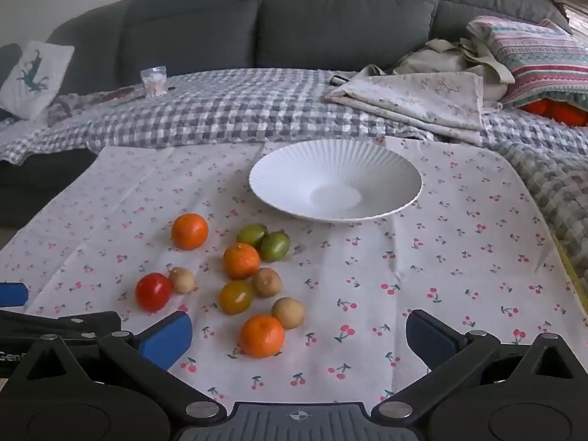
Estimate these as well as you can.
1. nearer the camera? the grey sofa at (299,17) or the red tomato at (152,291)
The red tomato
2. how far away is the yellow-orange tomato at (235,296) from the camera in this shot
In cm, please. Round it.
28 cm
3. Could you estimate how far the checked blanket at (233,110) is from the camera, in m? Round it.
0.60 m
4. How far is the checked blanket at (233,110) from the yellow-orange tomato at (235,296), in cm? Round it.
44 cm
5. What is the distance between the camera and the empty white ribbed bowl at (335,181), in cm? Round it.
45 cm
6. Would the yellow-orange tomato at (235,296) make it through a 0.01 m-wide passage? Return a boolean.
False
